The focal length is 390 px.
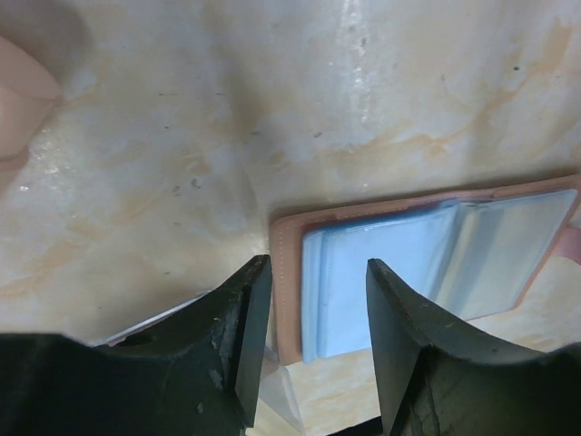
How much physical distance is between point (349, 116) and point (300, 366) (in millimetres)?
162

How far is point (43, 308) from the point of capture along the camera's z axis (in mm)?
161

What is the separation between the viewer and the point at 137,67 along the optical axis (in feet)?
0.369

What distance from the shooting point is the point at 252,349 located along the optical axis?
109 mm

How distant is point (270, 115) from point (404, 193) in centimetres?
7.0

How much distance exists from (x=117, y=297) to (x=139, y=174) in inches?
2.41

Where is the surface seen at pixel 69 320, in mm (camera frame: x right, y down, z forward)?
(-92, 43, 168)

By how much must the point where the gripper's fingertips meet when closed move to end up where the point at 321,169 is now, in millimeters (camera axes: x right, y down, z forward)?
(2, -38, 0)

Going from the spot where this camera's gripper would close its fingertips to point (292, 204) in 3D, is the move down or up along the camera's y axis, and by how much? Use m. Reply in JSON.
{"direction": "up", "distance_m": 0.025}

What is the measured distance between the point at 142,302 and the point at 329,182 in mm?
95

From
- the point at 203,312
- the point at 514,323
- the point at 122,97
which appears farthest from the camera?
the point at 514,323

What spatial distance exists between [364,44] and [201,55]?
5.0 centimetres

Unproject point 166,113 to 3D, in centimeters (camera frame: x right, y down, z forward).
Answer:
(-3.8, -3.2, 12.3)

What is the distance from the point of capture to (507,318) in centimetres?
26.4

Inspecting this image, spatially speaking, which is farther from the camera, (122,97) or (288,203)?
(288,203)

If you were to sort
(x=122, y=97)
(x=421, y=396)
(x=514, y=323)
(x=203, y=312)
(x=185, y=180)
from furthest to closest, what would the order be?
(x=514, y=323)
(x=185, y=180)
(x=122, y=97)
(x=203, y=312)
(x=421, y=396)

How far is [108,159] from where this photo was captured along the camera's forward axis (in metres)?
0.128

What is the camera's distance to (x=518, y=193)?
0.175 meters

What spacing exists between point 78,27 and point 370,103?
8.9 centimetres

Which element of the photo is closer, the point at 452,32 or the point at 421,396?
the point at 421,396

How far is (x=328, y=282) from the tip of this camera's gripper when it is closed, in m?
0.031

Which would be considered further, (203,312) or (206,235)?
(206,235)

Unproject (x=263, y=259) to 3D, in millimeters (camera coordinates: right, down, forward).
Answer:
(-9, 15, 141)

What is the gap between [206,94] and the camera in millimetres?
121

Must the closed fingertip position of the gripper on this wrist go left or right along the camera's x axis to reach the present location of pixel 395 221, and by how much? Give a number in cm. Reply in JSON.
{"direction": "right", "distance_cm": 3.5}

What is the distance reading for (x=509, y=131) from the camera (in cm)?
15.7

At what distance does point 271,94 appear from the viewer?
126 millimetres
